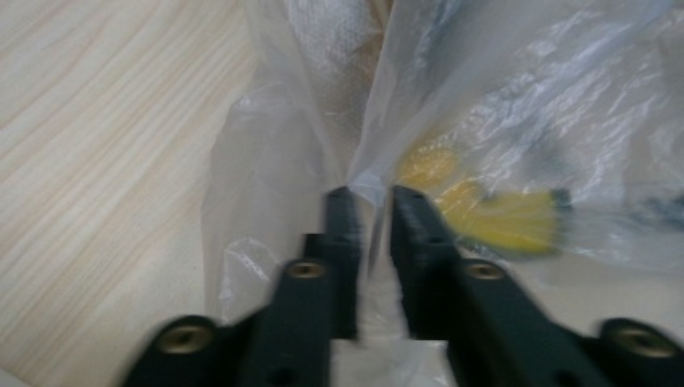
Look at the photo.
Operator: How far from the camera would you say the spot at <405, 73> is? Use a full sentence.
Robot: The spot at <405, 73> has a depth from the camera of 0.163 m.
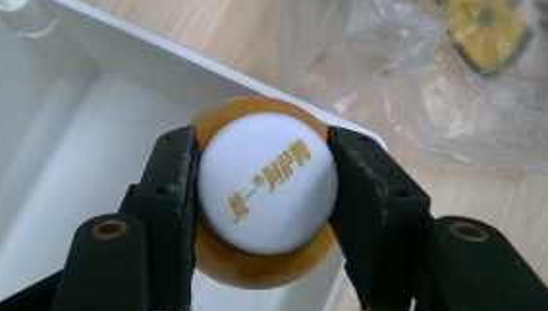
Operator: How far from the camera would you say the white cap at <265, 184> is? Use a full sentence.
Robot: The white cap at <265, 184> has a depth from the camera of 0.092 m.
